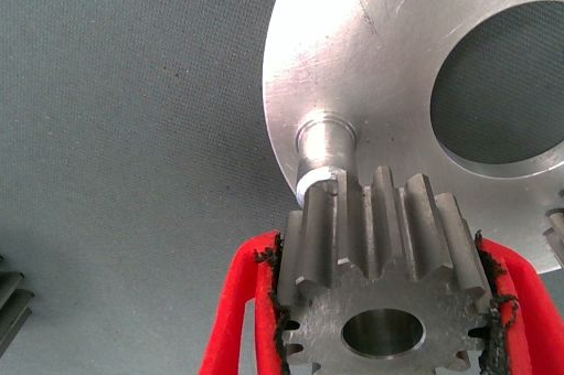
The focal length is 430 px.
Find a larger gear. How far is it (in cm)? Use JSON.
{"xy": [384, 293], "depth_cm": 7.4}
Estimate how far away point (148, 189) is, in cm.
13.8
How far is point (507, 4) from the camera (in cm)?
10.3
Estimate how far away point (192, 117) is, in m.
0.125
